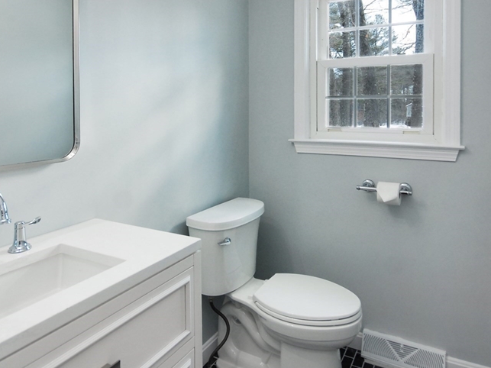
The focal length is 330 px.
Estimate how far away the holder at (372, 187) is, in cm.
171.0
